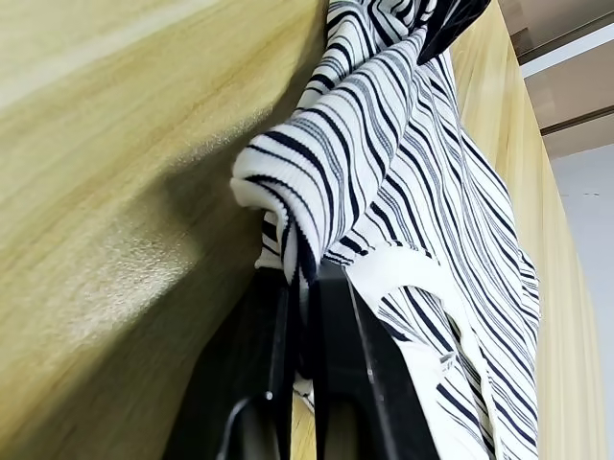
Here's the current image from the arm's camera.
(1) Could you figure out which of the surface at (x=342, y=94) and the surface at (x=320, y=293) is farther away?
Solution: the surface at (x=342, y=94)
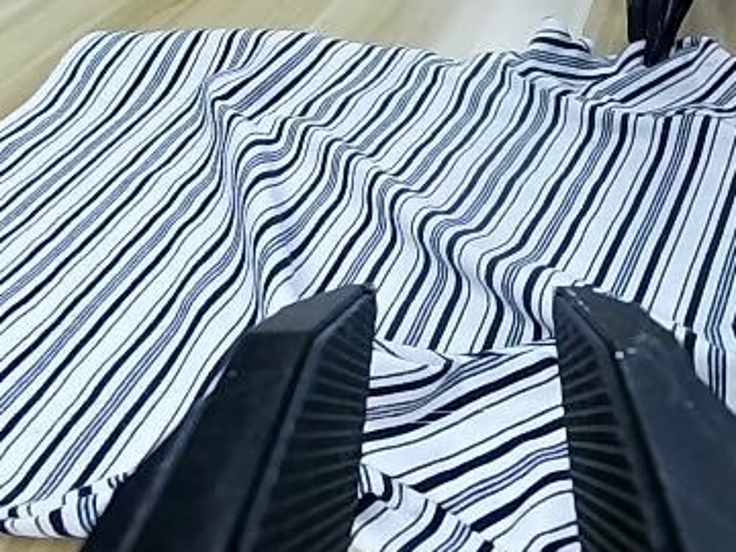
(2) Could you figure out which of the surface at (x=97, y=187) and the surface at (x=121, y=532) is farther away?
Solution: the surface at (x=97, y=187)
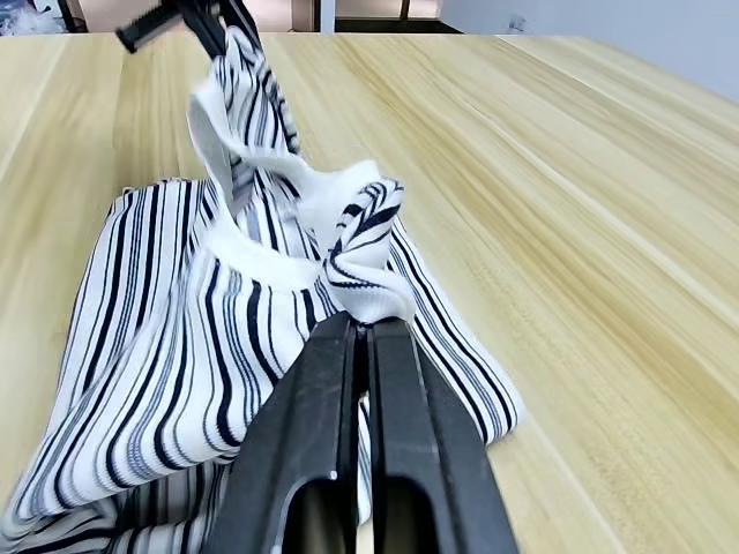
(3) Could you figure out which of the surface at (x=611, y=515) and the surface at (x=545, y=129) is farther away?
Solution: the surface at (x=545, y=129)
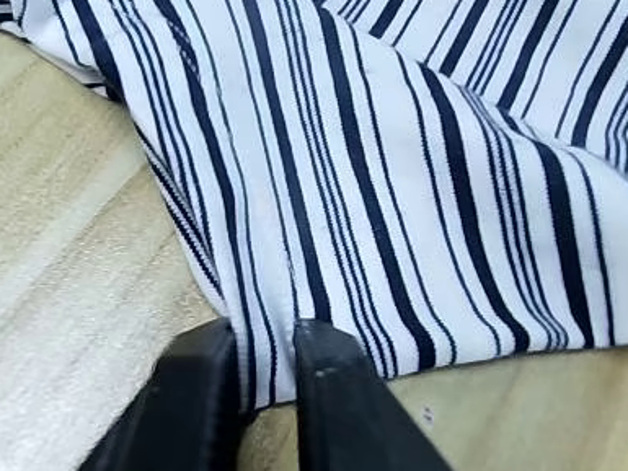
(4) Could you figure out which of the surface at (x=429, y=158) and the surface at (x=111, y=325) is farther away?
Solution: the surface at (x=429, y=158)
